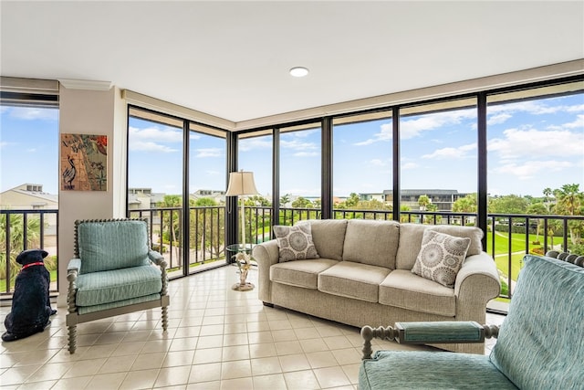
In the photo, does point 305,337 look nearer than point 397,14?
No

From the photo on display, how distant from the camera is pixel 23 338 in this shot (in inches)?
91.4

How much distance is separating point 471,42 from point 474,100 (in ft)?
3.47

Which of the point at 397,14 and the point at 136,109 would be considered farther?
the point at 136,109

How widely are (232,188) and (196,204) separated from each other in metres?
1.07

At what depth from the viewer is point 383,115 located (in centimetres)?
369

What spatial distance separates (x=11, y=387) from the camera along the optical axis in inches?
68.6

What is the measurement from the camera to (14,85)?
297 centimetres

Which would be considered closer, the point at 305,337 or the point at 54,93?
the point at 305,337

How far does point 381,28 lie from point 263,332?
8.58 ft

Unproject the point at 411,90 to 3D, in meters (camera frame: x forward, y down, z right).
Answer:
(3.29, -1.21, 1.40)

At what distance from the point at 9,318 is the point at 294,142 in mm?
3669

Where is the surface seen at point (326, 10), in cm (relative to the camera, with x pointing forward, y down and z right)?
(187, -122, 23)

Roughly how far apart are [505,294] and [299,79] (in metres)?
3.44

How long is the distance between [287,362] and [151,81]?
3.03m

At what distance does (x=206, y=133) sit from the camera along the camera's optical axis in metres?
4.53

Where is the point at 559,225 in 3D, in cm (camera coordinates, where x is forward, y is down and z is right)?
(295, 31, 280)

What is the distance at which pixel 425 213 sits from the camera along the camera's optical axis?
365 centimetres

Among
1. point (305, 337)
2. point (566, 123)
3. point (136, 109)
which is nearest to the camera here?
point (305, 337)

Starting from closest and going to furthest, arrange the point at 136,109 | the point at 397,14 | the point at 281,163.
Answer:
1. the point at 397,14
2. the point at 136,109
3. the point at 281,163

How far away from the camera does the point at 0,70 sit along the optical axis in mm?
2789

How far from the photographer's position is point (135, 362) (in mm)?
2014

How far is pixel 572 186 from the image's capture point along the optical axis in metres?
2.81
